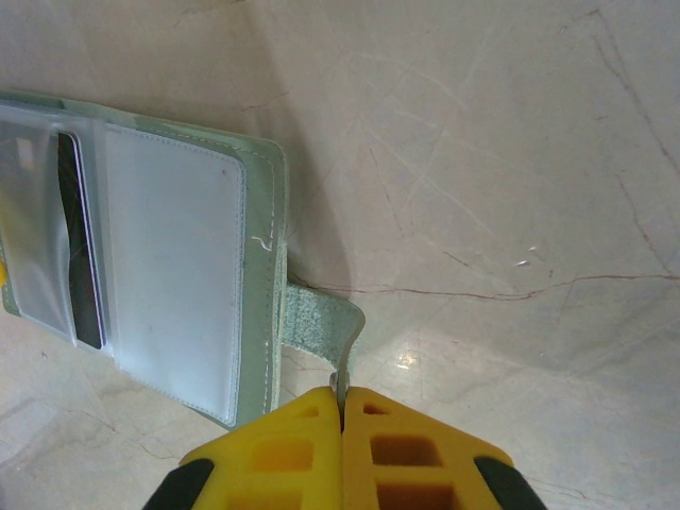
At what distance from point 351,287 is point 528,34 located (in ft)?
0.239

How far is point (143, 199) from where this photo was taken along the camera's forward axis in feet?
0.409

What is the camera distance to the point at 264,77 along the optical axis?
0.369 feet

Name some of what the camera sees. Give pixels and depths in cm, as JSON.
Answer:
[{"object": "dark card", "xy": [80, 244], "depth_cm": 14.3}, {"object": "card holder", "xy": [260, 266], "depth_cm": 11.3}]

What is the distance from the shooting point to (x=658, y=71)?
0.076 m

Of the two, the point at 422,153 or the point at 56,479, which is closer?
the point at 422,153

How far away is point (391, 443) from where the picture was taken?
0.235 ft

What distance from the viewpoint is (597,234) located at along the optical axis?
8.8cm

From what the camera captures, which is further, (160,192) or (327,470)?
(160,192)

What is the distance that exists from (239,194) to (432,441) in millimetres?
74

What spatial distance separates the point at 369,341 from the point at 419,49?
7.7cm

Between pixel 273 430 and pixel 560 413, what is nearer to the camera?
pixel 273 430

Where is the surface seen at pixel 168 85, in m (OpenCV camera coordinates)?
(-0.051, -0.053, 0.128)

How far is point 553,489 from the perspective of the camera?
4.27 inches

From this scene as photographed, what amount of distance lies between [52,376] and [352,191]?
0.662 feet

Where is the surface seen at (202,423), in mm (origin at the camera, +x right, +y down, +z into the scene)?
(-54, 68, 169)

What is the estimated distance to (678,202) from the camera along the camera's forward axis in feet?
0.263

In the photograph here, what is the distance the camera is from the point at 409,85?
9.6cm
